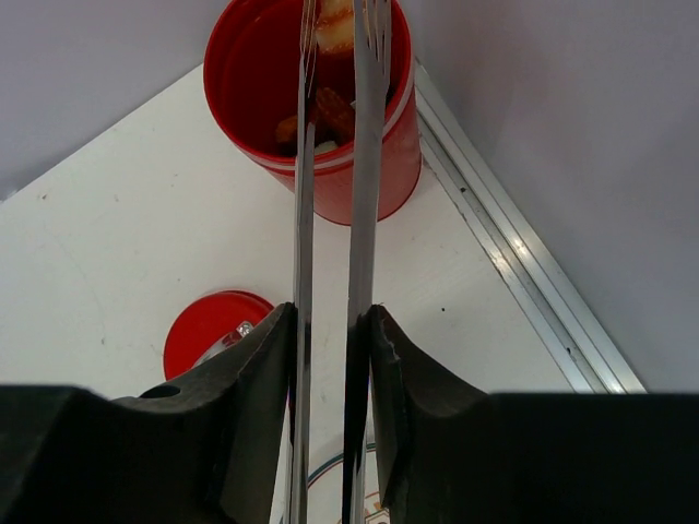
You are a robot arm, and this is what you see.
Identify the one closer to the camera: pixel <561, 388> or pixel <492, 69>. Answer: pixel <492, 69>
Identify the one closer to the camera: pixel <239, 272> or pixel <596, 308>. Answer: pixel <596, 308>
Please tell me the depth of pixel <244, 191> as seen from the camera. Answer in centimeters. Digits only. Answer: 37.5
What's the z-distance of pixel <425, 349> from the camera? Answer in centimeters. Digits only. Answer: 33.1
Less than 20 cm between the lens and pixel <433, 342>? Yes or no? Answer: No.
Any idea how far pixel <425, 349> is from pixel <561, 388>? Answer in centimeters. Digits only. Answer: 10.1
